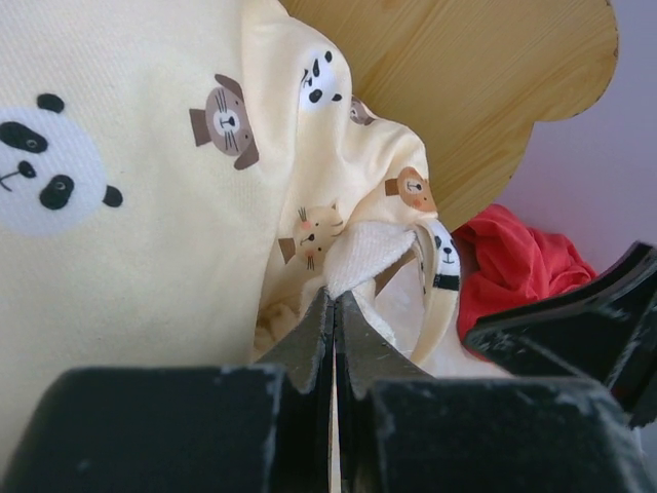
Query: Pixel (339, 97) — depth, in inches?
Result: about 7.1 in
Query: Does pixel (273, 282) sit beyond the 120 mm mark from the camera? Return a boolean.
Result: true
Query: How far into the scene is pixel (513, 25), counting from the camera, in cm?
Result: about 21.7 cm
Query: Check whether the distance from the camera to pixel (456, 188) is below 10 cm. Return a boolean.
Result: false
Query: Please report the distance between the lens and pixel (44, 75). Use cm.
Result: about 9.3 cm
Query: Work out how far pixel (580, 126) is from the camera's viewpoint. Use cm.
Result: about 48.5 cm
